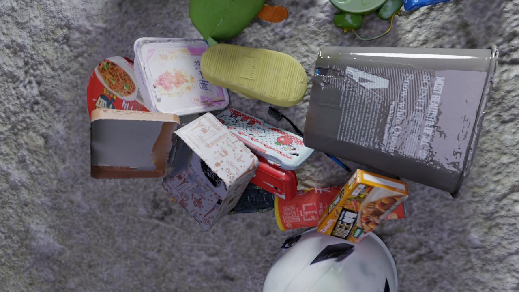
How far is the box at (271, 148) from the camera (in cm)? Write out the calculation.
Endpoints: (216, 116), (309, 156)
Real size ≈ 18.2 cm
Size in the image = √((309 - 216)² + (156 - 116)²) = 101 px
Focal length ≈ 370 px
Depth = focal length × real size / size in the image = 370 × 18.2 / 101 = 66.7 cm
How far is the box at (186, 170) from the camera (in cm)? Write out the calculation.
Endpoints: (91, 114), (246, 187)
Real size ≈ 29.1 cm
Size in the image = √((246 - 91)² + (187 - 114)²) = 171 px
Depth = focal length × real size / size in the image = 370 × 29.1 / 171 = 63.0 cm
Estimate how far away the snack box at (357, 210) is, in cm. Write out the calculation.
Endpoints: (317, 231), (406, 183)
Real size ≈ 15.1 cm
Size in the image = √((406 - 317)² + (231 - 183)²) = 101 px
Depth = focal length × real size / size in the image = 370 × 15.1 / 101 = 55.3 cm
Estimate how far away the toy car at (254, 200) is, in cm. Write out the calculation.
Endpoints: (230, 210), (273, 208)
Real size ≈ 8.3 cm
Size in the image = √((273 - 230)² + (210 - 208)²) = 43 px
Depth = focal length × real size / size in the image = 370 × 8.3 / 43 = 71.4 cm
